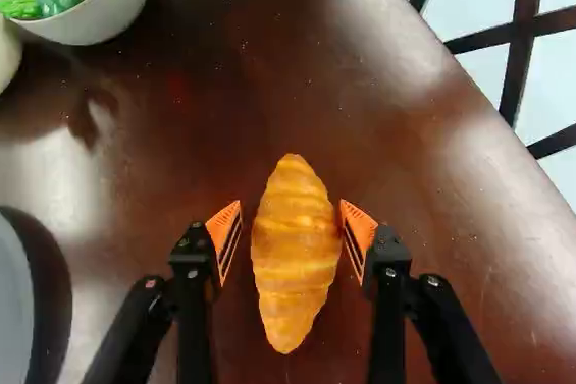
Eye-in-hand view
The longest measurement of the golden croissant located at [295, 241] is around 5 inches.
